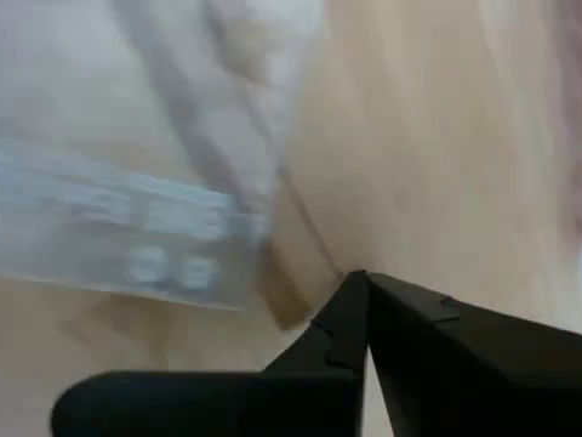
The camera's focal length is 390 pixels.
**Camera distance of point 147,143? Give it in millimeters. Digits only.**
88

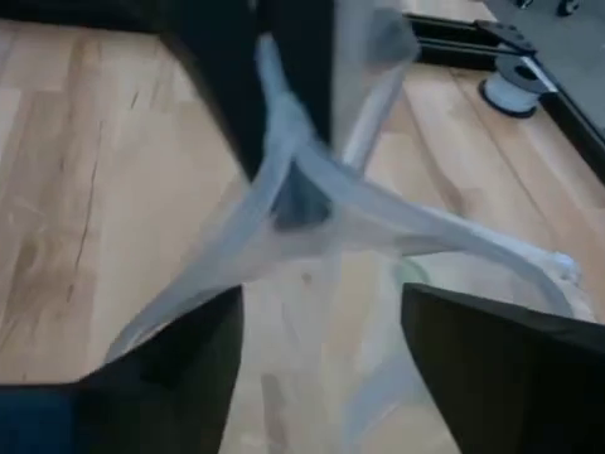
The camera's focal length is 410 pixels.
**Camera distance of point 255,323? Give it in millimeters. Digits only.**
238

